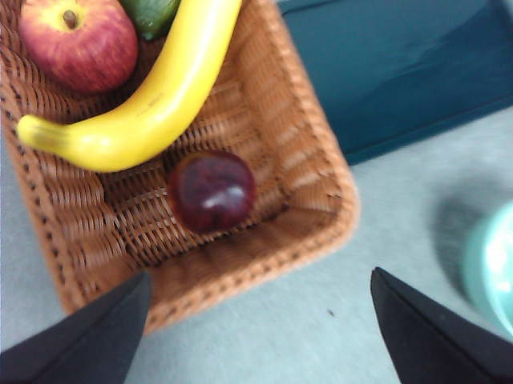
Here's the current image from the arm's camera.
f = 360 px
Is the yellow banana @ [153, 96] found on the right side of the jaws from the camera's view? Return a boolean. False
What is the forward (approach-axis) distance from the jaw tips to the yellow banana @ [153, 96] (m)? Roughly 0.153 meters
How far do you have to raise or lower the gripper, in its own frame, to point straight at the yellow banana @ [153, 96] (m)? Up by 0.045 meters
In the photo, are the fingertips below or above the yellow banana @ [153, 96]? Below
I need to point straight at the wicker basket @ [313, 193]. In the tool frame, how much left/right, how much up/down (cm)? Right by 3.6 centimeters / down by 2.4 centimeters
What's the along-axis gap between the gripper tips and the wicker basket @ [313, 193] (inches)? Roughly 5.8 inches
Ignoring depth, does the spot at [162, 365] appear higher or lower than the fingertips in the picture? Lower
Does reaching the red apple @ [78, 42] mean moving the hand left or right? Left
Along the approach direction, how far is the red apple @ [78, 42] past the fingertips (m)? Roughly 0.139 meters
